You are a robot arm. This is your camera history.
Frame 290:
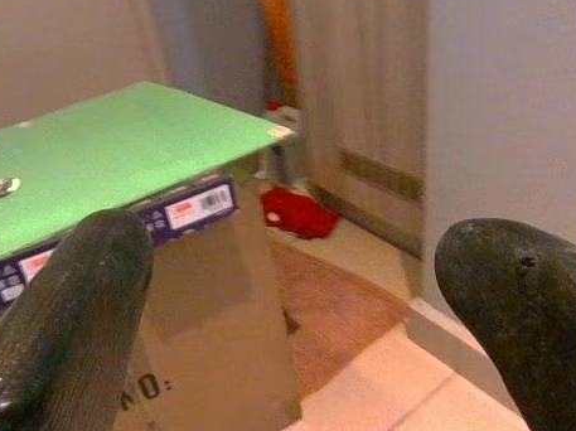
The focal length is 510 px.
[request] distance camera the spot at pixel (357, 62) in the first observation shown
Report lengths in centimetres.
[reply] 102.9
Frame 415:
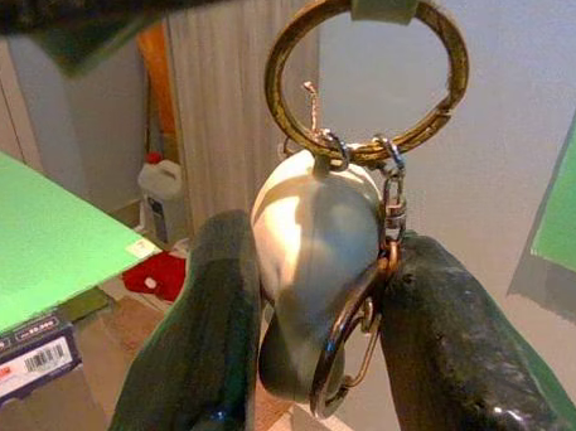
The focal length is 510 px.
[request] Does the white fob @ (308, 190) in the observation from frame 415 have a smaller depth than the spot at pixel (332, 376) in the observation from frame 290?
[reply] Yes.
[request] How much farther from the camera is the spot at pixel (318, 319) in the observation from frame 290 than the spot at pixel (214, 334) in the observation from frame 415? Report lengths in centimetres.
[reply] 97.6
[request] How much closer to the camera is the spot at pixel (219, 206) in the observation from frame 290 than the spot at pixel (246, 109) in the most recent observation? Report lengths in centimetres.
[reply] 33.3
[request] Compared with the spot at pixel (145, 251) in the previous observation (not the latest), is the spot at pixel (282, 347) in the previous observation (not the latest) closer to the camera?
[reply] No.
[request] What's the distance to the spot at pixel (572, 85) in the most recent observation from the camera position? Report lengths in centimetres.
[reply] 41.3
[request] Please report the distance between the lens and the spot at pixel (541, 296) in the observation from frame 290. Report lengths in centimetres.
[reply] 7.6
